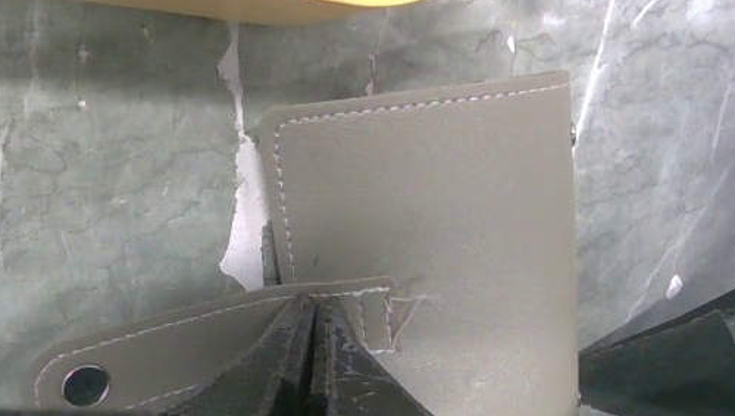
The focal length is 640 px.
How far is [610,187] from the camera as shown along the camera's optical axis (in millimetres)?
218

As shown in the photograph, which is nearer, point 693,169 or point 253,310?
point 253,310

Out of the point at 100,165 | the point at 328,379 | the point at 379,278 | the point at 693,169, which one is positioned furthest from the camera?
the point at 693,169

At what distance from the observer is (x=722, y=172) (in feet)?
0.834

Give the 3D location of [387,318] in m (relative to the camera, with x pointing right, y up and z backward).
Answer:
(0.005, -0.027, -0.152)

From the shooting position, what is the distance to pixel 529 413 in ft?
0.543

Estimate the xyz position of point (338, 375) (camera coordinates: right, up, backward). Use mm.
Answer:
(-4, -25, -94)

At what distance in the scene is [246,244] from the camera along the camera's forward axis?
149 millimetres

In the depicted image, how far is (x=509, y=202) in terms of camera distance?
0.501 ft

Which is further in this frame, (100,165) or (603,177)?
(603,177)

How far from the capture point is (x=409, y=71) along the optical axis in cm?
16.8

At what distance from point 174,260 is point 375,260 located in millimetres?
46

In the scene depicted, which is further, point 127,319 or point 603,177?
point 603,177

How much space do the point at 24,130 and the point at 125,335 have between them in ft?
0.153

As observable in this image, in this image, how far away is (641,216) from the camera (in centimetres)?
23.0

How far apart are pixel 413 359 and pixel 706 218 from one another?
0.518 feet

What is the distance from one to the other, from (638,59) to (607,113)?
23 mm

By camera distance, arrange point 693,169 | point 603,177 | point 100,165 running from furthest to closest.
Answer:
point 693,169 > point 603,177 > point 100,165

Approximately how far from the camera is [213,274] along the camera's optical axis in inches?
5.74

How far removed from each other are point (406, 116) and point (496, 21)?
0.056 m

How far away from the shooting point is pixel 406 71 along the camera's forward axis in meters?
0.167

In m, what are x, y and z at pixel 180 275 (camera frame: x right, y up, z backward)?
(-0.042, -0.015, -0.141)

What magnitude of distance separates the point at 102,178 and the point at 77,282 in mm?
23
